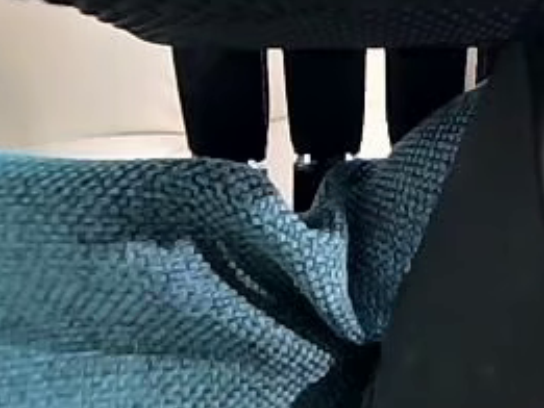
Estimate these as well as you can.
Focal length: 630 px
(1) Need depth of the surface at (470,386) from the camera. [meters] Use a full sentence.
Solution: The range from the camera to the surface at (470,386) is 0.071 meters.
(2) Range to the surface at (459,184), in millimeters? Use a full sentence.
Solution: The distance between the lens and the surface at (459,184) is 69 millimeters.
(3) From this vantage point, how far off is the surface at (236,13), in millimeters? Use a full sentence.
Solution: The depth of the surface at (236,13) is 77 millimeters.
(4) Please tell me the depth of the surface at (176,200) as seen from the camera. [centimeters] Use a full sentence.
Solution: Along the camera's viewing axis, the surface at (176,200) is 8.6 centimeters out.
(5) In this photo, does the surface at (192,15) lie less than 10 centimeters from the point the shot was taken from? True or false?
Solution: True.
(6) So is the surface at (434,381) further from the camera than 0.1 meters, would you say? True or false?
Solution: False.
